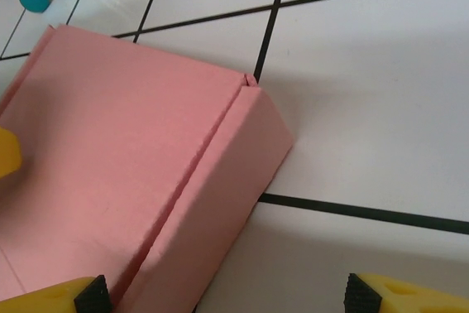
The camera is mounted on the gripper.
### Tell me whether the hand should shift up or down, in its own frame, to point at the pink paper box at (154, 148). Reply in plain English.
To aim directly at the pink paper box at (154, 148), the end effector must shift, in its own frame, up.

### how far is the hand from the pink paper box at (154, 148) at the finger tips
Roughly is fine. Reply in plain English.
The straight-line distance between the gripper tips and the pink paper box at (154, 148) is 5cm.

